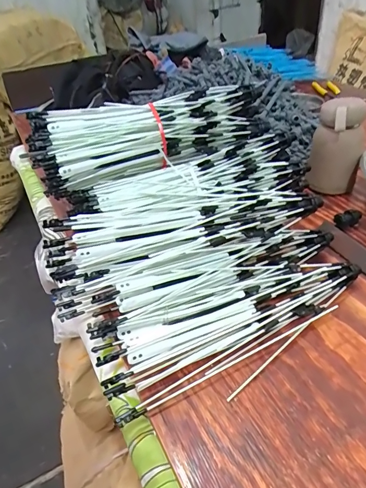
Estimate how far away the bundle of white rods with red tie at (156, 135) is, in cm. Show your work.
Opposite edges: (30, 158), (249, 126)
Real size ≈ 31.0 cm
Apparent size = √((249 - 30)² + (158 - 126)²) = 221 px
Focal length ≈ 370 px
Depth = focal length × real size / apparent size = 370 × 31.0 / 221 = 51.9 cm
